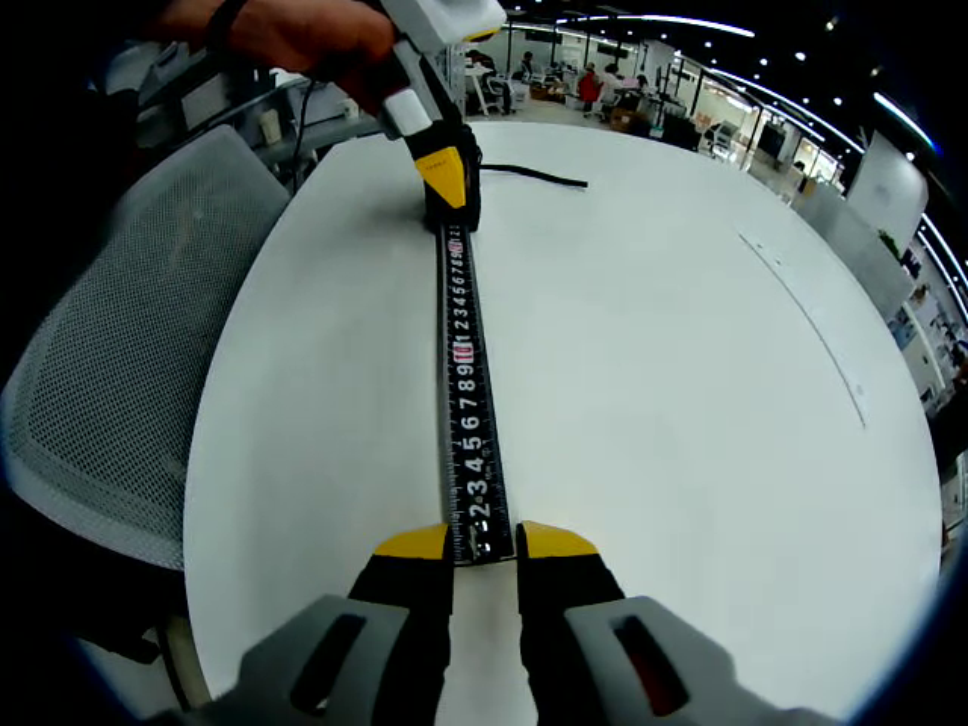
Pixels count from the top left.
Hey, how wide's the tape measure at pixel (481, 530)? Somewhere near 1.0in.
